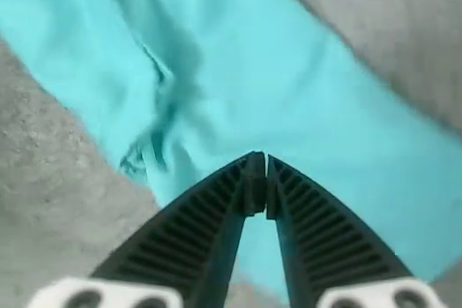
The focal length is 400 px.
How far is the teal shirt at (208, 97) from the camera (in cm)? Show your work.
Physical size ~ 13.6 cm
Endpoints: (136, 179), (296, 0)
Size in the image = sqrt((296 - 136)**2 + (179 - 0)**2) = 240 px
Depth = focal length * physical size / size in the image = 400 * 13.6 / 240 = 22.7 cm
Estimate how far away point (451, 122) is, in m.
0.234
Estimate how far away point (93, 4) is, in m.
0.208
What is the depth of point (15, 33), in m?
0.207
